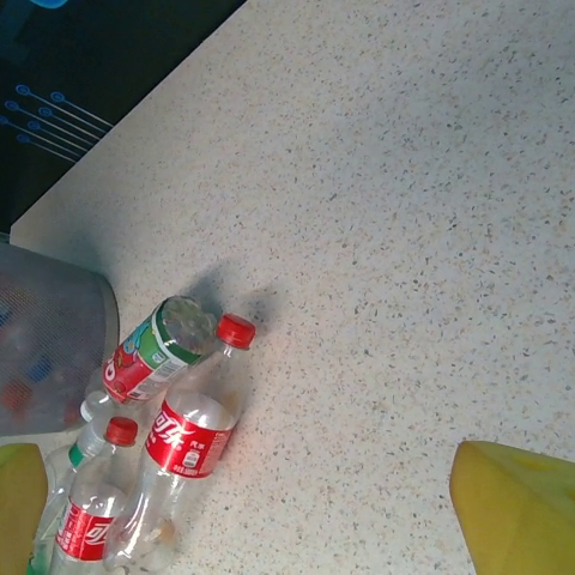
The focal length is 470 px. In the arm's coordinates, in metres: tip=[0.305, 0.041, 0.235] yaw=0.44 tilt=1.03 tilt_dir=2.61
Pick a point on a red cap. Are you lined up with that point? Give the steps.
Red cap: pixel (234, 330)
Spot straight below the gripper: (537, 453)
Gap right in the image: about -0.183 m
Gap up in the image: about 0.093 m
Image right, in the arm's axes = (cos(yaw), sin(yaw)) = (cos(0.44), sin(0.44)) = (0.905, 0.426)
Image up, in the arm's axes = (-sin(yaw), cos(yaw)) = (-0.426, 0.905)
Move = gap right * image right + gap up * image up = -0.183 * (0.905, 0.426) + 0.093 * (-0.426, 0.905) = (-0.205, 0.006) m
Goal = tip + move = (0.305, 0.041) + (-0.205, 0.006) = (0.100, 0.047) m
Distance to move = sqrt((-0.205)^2 + 0.006^2) = 0.205 m
Lined up (within 0.02 m)? 0.205 >= 0.02, so no
